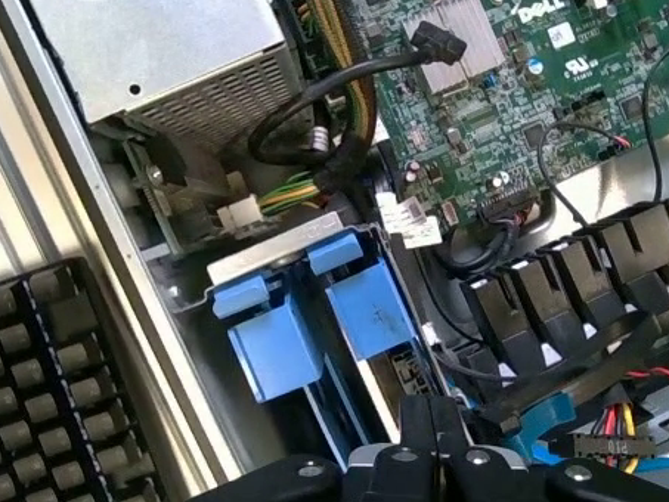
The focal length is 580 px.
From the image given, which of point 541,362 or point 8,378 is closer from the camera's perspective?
point 541,362

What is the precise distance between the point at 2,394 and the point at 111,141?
7.70 inches

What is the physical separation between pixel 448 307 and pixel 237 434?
0.547ft

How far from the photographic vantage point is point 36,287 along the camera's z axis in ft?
1.025

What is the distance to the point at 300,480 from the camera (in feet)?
0.329

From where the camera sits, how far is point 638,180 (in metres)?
0.330

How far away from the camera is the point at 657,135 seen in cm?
31.9

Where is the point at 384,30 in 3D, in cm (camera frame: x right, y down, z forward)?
(2.8, -12.1, 31.7)

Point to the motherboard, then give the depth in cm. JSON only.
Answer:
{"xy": [545, 81], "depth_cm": 31.8}

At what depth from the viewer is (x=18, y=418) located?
1.041 ft

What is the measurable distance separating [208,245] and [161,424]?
7.17 inches

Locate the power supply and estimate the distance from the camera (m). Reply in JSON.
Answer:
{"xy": [149, 9], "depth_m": 0.172}

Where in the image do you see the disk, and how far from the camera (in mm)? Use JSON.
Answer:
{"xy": [272, 343], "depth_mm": 186}

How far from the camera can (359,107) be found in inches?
9.64

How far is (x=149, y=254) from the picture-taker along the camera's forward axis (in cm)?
18.1

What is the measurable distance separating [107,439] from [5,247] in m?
0.126

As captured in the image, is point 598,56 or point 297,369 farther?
point 598,56

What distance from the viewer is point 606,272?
248mm

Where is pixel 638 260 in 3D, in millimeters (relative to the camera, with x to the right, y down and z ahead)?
(134, 4, 245)
